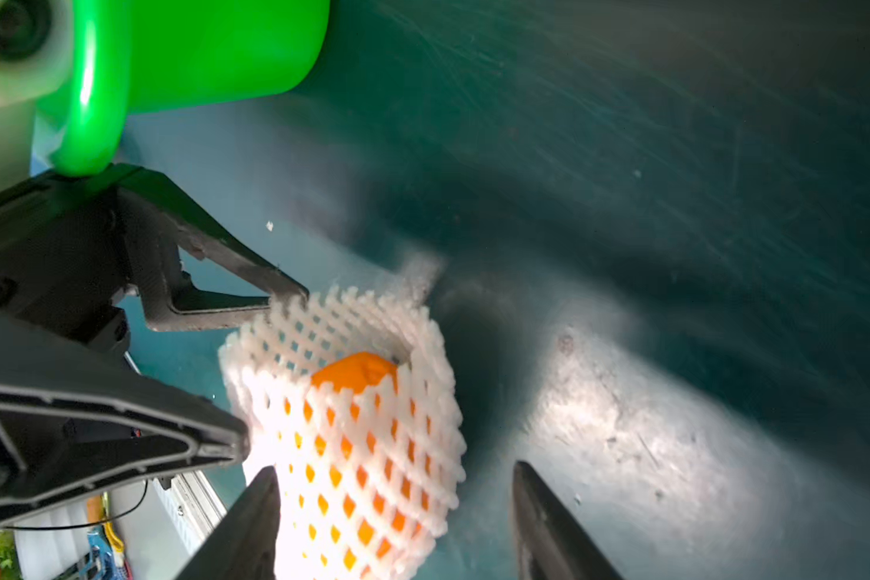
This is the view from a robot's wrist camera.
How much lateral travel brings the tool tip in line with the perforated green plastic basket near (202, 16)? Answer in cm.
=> Left: 6.1cm.
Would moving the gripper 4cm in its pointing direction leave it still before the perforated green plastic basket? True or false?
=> True.
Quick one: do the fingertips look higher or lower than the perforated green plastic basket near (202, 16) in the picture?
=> Lower.
